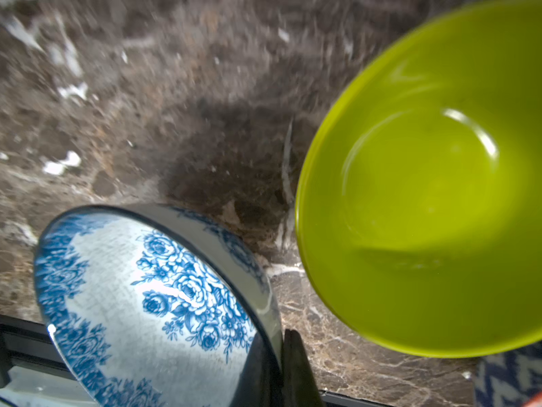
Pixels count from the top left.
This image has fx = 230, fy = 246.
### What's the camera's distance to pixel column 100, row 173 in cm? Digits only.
14.6

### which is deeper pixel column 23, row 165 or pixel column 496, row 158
pixel column 23, row 165

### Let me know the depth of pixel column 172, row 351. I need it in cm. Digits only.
13.4

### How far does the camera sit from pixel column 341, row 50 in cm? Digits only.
11.0

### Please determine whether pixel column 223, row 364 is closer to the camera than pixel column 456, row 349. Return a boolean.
false

